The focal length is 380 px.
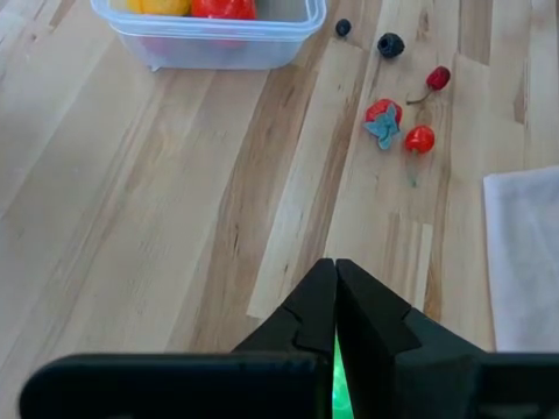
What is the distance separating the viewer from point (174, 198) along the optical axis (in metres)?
0.290

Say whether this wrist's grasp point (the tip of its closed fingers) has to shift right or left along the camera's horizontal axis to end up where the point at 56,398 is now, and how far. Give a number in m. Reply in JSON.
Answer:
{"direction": "left", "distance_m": 0.039}

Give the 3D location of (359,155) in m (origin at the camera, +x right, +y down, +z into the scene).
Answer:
(0.071, -0.048, 0.329)

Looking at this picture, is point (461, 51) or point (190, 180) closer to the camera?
point (190, 180)

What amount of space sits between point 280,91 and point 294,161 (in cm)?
7.0

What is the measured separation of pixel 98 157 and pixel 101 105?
1.82 inches

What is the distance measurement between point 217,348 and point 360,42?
314 mm

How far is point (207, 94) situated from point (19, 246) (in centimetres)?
17.8

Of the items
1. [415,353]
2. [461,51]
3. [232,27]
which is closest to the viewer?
[415,353]

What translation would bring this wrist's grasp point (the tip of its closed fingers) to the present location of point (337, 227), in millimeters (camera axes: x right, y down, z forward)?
(29, -5, 194)

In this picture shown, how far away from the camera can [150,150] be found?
30.1 cm

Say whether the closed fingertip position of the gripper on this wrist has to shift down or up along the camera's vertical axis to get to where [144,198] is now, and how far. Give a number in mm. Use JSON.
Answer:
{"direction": "up", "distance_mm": 28}

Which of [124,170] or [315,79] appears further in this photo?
[315,79]

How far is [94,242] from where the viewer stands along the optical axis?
0.270 metres

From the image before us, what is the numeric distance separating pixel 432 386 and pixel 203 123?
0.297m

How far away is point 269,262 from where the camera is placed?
284 millimetres

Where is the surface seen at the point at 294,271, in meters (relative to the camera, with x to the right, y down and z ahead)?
(0.011, 0.047, 0.284)

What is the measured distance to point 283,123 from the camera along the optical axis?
32.8cm

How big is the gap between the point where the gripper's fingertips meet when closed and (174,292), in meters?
0.186

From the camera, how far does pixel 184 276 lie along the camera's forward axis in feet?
0.889

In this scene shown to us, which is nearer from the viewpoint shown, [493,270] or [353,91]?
[493,270]

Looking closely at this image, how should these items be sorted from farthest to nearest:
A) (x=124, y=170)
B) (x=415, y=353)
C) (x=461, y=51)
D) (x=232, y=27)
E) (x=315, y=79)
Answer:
(x=461, y=51) → (x=315, y=79) → (x=124, y=170) → (x=232, y=27) → (x=415, y=353)

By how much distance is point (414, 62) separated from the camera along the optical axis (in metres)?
0.379

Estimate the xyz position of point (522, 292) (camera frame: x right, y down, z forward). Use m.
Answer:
(0.203, 0.070, 0.299)

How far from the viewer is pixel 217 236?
0.285m

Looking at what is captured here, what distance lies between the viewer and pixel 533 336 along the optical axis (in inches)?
11.23

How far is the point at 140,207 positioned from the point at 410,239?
0.703 feet
